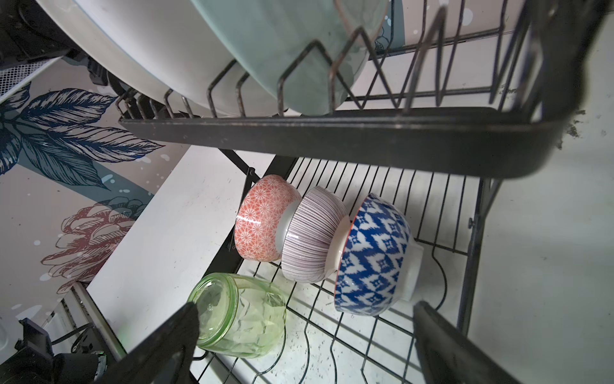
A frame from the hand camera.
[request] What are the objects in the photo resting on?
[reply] They are resting on a dark two-tier wire dish rack.
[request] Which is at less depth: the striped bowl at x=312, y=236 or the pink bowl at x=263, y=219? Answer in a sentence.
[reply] The striped bowl is nearer.
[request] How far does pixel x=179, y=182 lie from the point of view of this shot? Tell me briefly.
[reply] Depth: 60.9 cm.
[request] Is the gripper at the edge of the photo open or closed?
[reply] Open
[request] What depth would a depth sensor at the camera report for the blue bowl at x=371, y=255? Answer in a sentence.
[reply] The camera is 17.3 cm from the blue bowl at x=371, y=255.
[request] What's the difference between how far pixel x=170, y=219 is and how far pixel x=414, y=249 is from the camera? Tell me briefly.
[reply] by 33.9 cm
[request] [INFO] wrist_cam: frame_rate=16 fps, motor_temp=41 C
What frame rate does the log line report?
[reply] 16 fps
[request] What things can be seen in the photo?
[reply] Three patterned bowls, a green glass jar, plates
